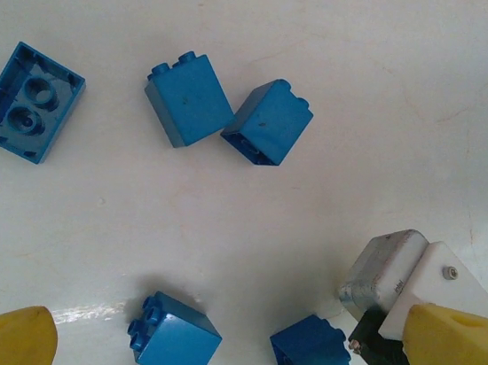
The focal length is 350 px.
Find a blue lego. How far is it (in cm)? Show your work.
Location: (24, 112)
Edge pixels: (4, 147), (54, 62)
Span in the image = sqrt((54 - 4)^2 + (147 - 62)^2) = 99 px
True span: about 4.6 cm
Distance = focal length * true span / span in the image = 350 * 4.6 / 99 = 16.3 cm
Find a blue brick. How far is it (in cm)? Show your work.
Location: (185, 95)
Edge pixels: (172, 66), (206, 135)
Span in the image = sqrt((206 - 172)^2 + (135 - 66)^2) = 77 px
True span: about 3.8 cm
Distance = focal length * true span / span in the image = 350 * 3.8 / 77 = 17.3 cm
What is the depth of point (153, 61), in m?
0.20
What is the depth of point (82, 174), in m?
0.19
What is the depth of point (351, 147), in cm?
25.4
